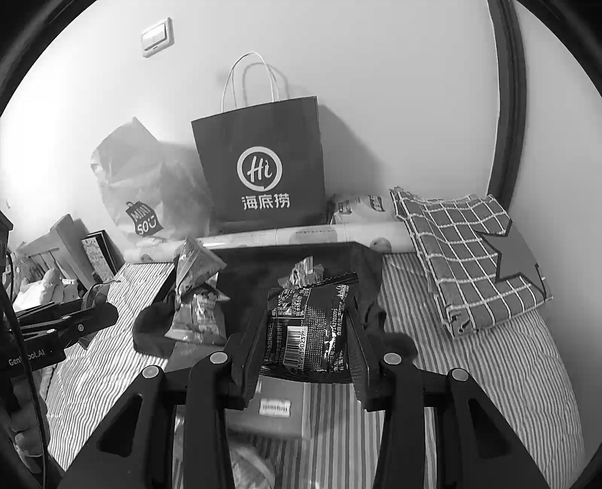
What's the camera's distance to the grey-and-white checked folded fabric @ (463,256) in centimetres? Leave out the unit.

32.7

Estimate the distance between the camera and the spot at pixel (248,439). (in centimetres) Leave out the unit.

17.0

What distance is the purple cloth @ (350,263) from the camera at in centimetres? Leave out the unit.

36.8

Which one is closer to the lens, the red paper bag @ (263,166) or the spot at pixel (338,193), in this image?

red paper bag @ (263,166)

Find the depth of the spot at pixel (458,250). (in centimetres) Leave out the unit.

33.7

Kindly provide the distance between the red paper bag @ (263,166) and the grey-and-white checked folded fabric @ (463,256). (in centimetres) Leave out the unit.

37.7

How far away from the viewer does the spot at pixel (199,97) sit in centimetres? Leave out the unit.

37.1

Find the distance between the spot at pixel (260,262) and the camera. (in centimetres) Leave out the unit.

40.3

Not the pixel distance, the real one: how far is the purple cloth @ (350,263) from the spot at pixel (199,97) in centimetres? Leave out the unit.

46.2

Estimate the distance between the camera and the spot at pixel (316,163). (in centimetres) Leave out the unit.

36.5

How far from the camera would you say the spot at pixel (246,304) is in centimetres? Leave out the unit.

33.6

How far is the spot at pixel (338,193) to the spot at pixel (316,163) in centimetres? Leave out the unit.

16.1

